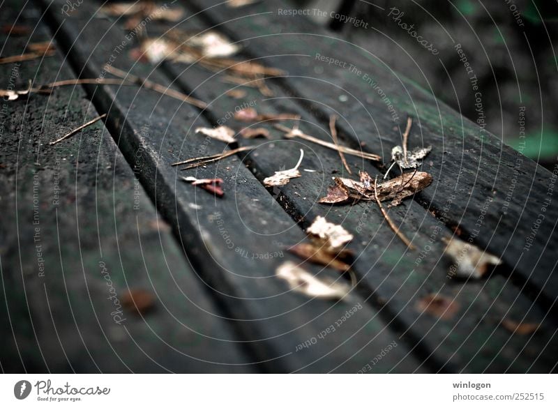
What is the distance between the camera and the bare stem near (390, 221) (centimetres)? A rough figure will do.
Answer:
about 30cm
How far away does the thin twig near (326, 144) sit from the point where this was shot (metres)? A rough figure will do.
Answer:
about 0.36m
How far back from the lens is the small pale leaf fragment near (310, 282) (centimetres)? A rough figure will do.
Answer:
about 26cm
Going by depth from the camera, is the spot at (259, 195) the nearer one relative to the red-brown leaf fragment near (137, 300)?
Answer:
no
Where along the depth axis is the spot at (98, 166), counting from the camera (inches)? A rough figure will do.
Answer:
about 12in
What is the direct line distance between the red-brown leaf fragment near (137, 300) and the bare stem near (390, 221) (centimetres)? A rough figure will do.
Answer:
about 14cm
